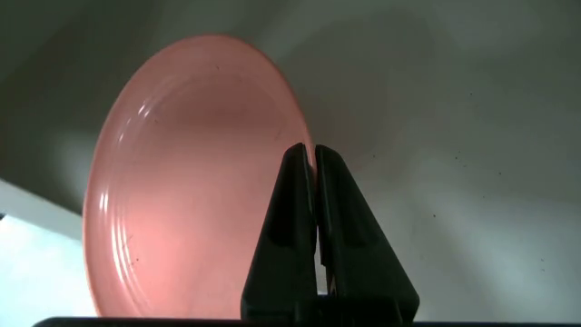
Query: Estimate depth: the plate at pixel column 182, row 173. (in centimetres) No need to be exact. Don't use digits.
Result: eighteen centimetres
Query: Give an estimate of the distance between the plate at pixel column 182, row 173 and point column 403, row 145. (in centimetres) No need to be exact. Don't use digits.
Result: sixteen centimetres
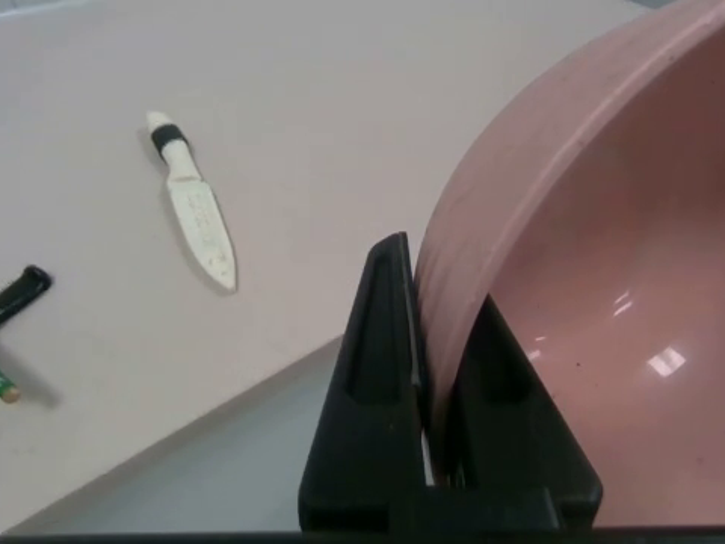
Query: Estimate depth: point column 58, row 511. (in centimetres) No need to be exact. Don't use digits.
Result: twenty-one centimetres
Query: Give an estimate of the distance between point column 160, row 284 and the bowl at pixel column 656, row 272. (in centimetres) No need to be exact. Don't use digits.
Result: twenty-five centimetres
